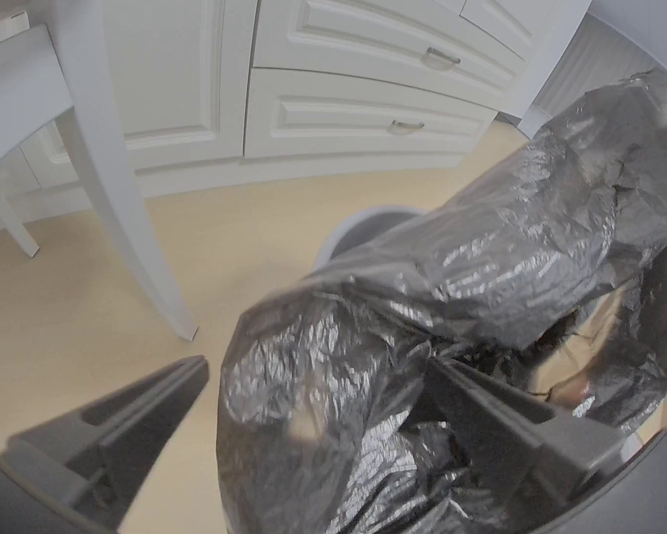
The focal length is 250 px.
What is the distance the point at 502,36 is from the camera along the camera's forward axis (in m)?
0.405

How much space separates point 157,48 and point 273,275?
0.403 m

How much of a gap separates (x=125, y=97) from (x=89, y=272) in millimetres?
301

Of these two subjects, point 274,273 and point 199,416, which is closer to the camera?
point 199,416

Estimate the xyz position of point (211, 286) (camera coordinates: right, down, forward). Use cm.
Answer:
(-20.3, 3.6, 39.8)

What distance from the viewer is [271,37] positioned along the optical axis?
27.9 centimetres

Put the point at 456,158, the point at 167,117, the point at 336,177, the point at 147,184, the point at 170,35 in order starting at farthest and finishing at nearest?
the point at 456,158 → the point at 336,177 → the point at 147,184 → the point at 167,117 → the point at 170,35

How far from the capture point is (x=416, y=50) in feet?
1.267

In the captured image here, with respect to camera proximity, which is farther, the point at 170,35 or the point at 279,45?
the point at 279,45

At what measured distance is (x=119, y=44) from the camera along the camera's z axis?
0.608ft

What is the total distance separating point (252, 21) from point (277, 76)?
101 mm

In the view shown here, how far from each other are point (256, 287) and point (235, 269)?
0.052 meters

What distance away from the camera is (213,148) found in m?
0.408

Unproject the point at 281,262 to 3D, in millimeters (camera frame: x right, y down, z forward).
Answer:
(-95, -8, 463)

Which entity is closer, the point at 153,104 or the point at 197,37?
the point at 197,37

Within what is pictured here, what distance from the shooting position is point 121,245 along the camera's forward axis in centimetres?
15.0

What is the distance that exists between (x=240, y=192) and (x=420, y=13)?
0.516m

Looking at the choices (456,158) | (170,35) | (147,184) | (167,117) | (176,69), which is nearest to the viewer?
(170,35)

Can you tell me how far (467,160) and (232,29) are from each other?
3.399 feet

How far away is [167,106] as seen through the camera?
11.84 inches

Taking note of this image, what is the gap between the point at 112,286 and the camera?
0.336m

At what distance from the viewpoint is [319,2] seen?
0.254 meters

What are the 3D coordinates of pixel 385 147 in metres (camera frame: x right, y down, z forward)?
(0.141, -0.311, 0.615)
